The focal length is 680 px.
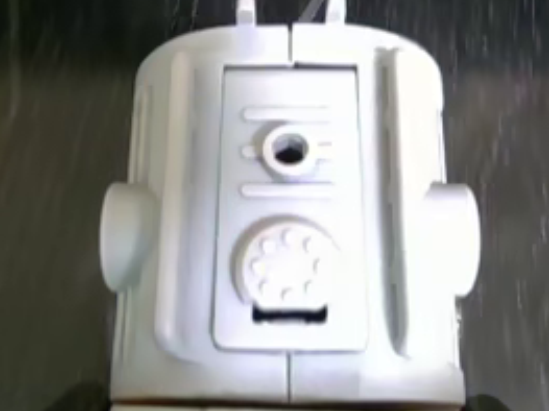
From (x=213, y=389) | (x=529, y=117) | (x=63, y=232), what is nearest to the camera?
(x=213, y=389)

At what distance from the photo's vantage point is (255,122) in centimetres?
8.3

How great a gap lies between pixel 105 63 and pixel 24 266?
51mm

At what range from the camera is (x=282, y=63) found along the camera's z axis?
3.36 inches

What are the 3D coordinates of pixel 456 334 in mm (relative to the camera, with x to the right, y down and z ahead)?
(21, 15, 79)

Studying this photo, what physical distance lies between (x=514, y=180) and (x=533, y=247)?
0.055 ft

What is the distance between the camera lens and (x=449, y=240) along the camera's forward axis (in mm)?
81

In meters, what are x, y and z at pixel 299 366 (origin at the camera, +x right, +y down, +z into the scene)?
(0.003, 0.018, 0.076)

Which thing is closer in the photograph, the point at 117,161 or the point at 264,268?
the point at 264,268

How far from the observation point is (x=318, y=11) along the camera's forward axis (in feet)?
0.559

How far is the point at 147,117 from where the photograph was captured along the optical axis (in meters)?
0.086

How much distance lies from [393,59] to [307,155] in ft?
0.056

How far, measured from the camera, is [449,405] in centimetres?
7.8

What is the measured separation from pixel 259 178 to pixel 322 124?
1.0 centimetres

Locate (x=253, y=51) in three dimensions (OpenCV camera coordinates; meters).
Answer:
(-0.003, -0.019, 0.086)

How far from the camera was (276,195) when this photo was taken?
0.264 ft

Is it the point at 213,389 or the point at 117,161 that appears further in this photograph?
the point at 117,161

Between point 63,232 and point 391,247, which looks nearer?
point 391,247

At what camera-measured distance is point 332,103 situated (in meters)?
0.084

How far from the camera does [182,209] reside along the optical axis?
3.15 inches

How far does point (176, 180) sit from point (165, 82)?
0.044ft

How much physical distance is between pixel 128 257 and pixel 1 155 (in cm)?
8.7

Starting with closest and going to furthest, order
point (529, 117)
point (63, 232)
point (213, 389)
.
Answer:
point (213, 389) < point (63, 232) < point (529, 117)
